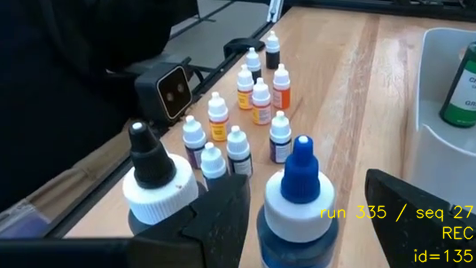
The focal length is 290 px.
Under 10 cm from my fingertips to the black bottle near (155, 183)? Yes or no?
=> Yes.
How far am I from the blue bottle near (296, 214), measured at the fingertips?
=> 1.4 cm.
